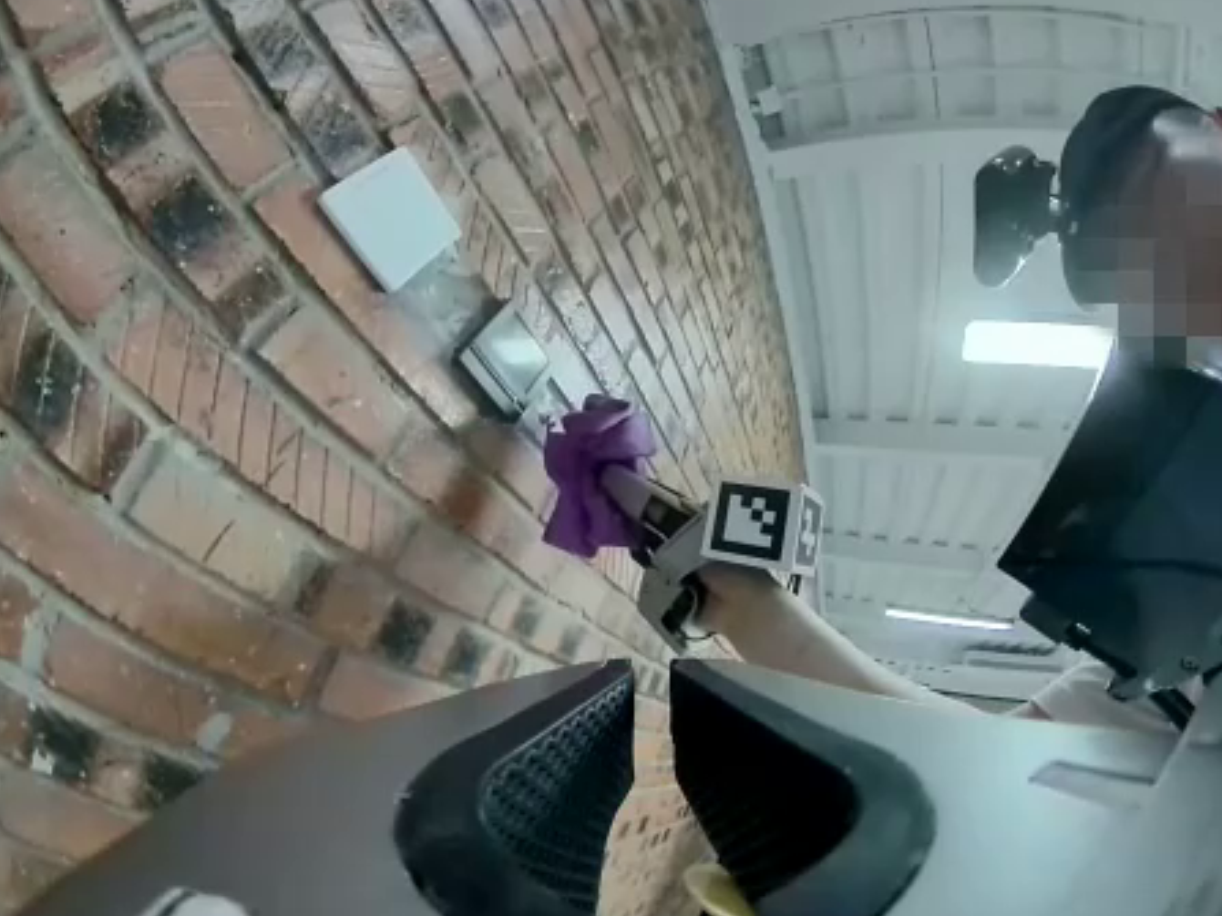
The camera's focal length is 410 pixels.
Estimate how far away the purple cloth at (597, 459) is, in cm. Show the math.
Physical size ≈ 15.1 cm
Endpoints: (579, 553), (609, 397)
Apparent size = √((609 − 579)² + (553 − 397)²) = 159 px
Depth = focal length × physical size ÷ apparent size = 410 × 15.1 ÷ 159 = 38.9 cm
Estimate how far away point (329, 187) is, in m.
0.23
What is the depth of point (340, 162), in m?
0.23
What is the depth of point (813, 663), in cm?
26.4
